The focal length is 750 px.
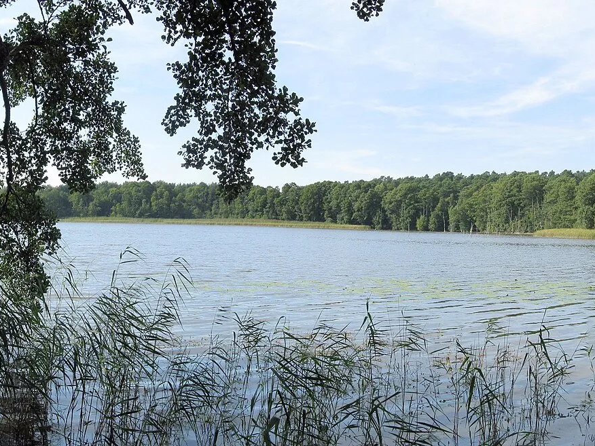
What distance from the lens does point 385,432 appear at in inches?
231

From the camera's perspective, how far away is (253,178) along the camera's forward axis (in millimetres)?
5790

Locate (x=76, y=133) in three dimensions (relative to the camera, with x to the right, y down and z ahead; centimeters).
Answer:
(-224, -93, 822)

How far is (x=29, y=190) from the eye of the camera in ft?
25.4

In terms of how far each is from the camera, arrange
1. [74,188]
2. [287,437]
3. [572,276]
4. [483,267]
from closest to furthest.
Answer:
[287,437], [74,188], [572,276], [483,267]

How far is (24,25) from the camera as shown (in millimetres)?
7563

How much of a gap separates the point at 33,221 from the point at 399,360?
4173 millimetres

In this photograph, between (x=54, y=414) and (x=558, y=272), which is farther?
(x=558, y=272)

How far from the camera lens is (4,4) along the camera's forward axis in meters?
8.34

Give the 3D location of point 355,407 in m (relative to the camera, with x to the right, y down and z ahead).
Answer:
(0.50, 1.57, 6.35)

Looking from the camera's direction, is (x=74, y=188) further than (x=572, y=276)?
No

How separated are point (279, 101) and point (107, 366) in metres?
3.01

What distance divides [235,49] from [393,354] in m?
4.73

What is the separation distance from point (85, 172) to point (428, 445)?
4.93 meters

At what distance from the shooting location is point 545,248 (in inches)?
1736

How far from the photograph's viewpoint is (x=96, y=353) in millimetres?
6834

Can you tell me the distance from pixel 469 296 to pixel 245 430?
11.5m

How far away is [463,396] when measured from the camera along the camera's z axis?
670cm

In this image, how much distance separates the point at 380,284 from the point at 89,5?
525 inches

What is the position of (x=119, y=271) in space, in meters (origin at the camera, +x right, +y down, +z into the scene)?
(-4.87, 1.38, 22.13)

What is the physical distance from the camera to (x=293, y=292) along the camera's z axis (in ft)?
56.4

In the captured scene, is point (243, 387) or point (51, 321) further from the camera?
point (51, 321)

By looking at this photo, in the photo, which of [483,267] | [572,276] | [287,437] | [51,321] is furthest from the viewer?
[483,267]
